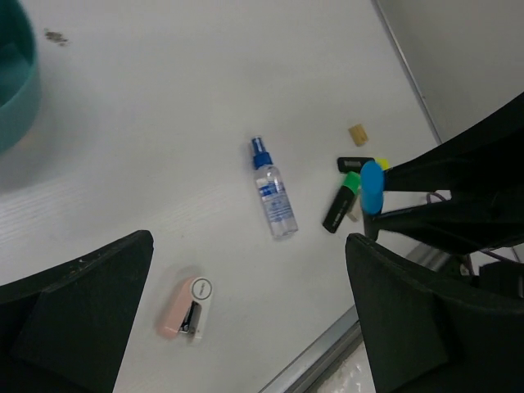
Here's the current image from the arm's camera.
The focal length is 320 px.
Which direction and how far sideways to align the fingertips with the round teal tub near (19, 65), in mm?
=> Something like 210 mm left.
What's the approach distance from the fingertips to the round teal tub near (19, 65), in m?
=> Looks like 0.191 m.
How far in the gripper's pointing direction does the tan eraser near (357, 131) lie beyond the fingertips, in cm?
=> 34.1 cm more.
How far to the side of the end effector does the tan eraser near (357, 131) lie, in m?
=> 0.165 m right, more or less.
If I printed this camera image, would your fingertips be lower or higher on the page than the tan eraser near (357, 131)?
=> The fingertips are lower in the camera image.
